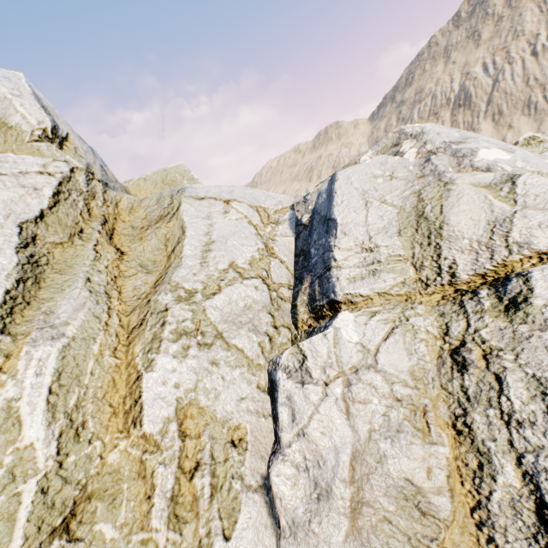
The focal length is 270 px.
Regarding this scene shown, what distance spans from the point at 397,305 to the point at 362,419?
68.4 inches

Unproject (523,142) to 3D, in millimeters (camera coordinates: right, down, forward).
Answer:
(14945, -7870, 16406)

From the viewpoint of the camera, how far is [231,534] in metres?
3.23

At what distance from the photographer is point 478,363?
3373 mm

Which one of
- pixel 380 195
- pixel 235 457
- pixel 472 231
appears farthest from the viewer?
pixel 380 195

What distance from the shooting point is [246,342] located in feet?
16.3

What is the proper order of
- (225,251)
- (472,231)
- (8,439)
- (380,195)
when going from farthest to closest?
(225,251), (380,195), (472,231), (8,439)

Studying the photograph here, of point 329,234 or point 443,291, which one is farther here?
point 329,234

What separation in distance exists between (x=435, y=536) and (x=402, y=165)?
18.3 ft

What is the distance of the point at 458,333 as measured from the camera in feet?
11.9

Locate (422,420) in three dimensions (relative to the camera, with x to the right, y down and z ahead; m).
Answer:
(1.84, 1.82, 3.40)

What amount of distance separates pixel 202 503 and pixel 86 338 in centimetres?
271

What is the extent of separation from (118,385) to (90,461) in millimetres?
983

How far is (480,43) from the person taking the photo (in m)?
58.8

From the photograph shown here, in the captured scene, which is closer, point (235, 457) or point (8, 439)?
point (8, 439)

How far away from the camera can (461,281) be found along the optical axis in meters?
3.93

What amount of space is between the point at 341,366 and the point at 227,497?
220cm

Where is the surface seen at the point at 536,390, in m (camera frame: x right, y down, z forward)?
(2.78, 1.24, 2.91)

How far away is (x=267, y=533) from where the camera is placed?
3375 millimetres

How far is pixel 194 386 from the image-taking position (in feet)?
13.6

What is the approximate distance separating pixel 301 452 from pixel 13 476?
10.3 ft

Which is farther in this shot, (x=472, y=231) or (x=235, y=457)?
(x=472, y=231)

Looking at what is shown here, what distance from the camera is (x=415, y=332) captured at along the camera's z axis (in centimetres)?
387
